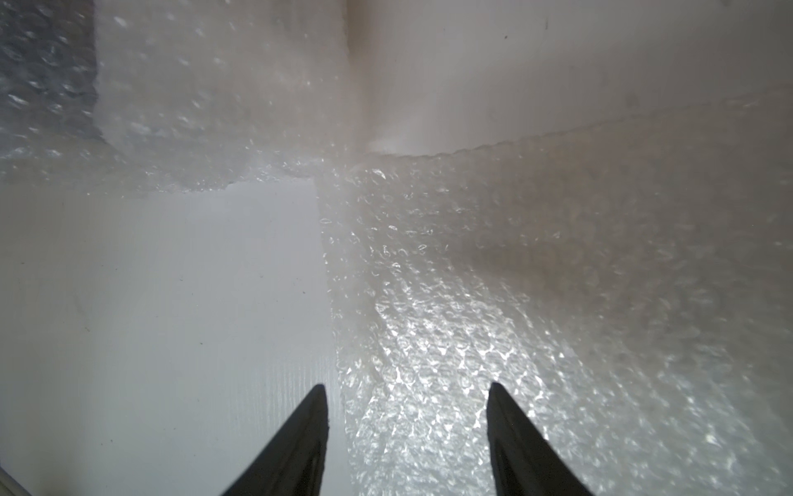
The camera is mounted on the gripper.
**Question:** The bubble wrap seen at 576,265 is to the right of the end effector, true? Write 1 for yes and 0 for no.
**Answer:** 1

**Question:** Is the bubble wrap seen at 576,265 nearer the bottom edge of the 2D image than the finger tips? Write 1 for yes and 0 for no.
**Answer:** 0

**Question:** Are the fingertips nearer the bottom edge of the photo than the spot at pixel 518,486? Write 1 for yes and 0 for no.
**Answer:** 0

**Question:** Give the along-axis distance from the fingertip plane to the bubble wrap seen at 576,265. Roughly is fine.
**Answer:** 4 centimeters

